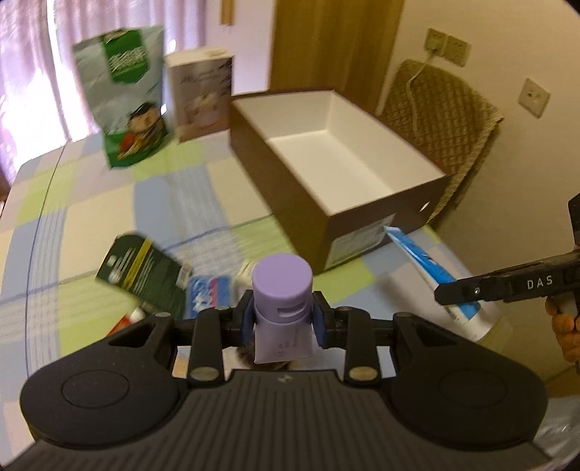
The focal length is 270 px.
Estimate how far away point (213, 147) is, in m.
0.520
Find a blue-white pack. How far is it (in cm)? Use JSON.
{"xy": [210, 294], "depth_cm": 28.4}
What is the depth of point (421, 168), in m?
0.394
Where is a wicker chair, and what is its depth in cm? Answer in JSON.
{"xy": [446, 108], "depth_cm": 65.2}
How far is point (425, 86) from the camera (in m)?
0.689
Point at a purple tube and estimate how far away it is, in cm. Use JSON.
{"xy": [282, 308], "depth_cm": 11.8}
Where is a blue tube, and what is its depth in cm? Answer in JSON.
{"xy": [424, 261], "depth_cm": 21.8}
